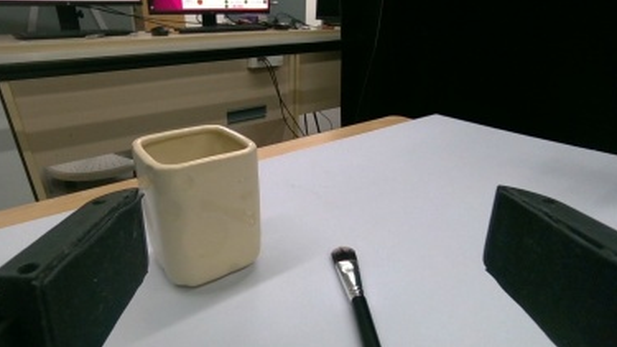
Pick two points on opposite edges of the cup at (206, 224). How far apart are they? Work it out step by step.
Physical size ≈ 12.7 cm
Endpoints: (191, 129), (215, 278)
Size in the image = sqrt((215 - 191)^2 + (278 - 129)^2) = 151 px
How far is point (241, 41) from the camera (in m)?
1.453
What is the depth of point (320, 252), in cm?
32.6
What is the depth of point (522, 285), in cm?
8.1
